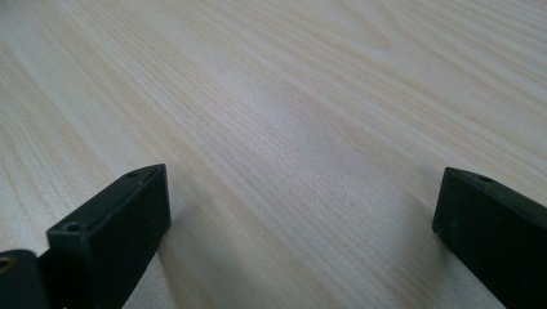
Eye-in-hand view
In camera coordinates, the point at (231,237) has a depth of 10 centimeters.
In this image, the depth of the point at (61,249) is roughly 5 centimeters.
Weighing the point at (161,207) against the point at (44,142) for camera distance, the nearer is the point at (161,207).
The 3D distance between the point at (101,160) and the point at (231,237) comes to 6 centimeters.
From the lens, the point at (101,160) is about 11 centimeters away.
The camera is separated from the point at (212,122) by 12 centimeters.
The camera's distance to the point at (301,65) comes out to 13 centimeters.
